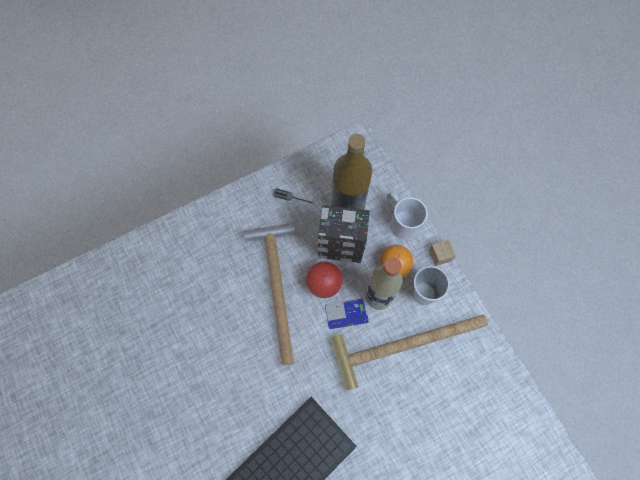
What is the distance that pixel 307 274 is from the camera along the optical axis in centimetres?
118.5

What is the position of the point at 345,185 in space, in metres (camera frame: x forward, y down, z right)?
(1.101, -0.105, 0.049)

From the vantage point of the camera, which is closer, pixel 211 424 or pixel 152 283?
pixel 211 424

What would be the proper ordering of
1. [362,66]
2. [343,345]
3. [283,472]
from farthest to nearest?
1. [362,66]
2. [343,345]
3. [283,472]

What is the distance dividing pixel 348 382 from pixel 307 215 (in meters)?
0.38

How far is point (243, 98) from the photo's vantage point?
225.2cm

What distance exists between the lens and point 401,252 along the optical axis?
1.19m

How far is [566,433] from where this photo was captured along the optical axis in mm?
1135

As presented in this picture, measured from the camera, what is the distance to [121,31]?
2.35 m

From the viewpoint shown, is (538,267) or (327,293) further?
(538,267)

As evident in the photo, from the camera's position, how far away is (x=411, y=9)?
2.40 meters

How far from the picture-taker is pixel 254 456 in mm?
1103

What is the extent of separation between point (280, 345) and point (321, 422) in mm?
171

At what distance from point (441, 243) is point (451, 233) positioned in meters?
0.88

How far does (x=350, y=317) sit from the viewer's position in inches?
47.50

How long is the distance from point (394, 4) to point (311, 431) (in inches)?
75.09

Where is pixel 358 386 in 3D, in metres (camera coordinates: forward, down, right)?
(1.142, 0.293, 0.077)
